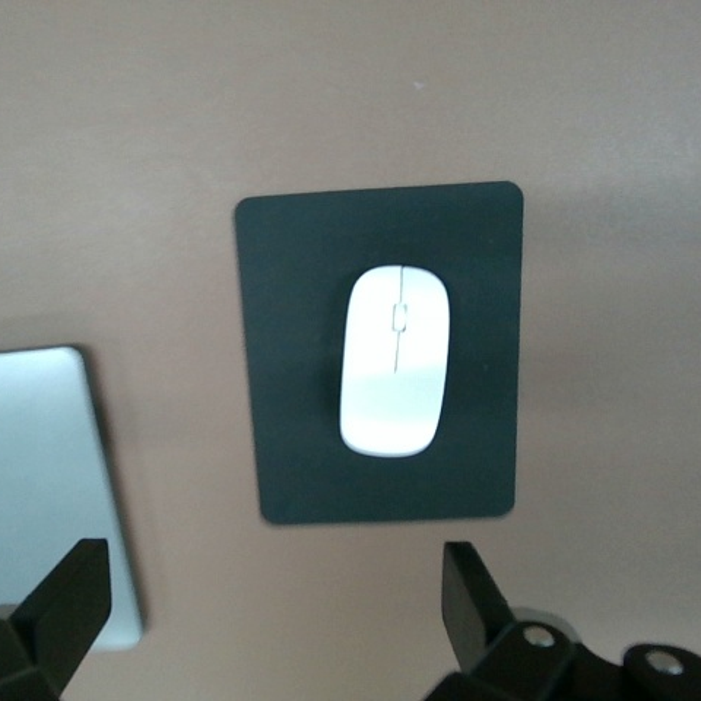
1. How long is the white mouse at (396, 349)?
4.4 inches
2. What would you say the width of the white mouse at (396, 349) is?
2.3 inches
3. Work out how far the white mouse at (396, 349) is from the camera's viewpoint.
12.5 inches
